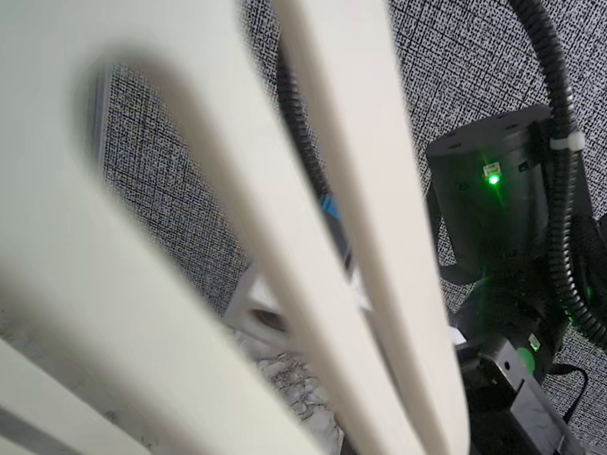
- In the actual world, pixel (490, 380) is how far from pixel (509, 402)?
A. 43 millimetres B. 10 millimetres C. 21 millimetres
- B.
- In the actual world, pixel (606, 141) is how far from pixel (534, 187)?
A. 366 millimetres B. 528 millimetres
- A.
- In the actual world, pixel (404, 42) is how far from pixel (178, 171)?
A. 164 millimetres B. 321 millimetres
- B.
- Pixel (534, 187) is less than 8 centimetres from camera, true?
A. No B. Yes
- A.
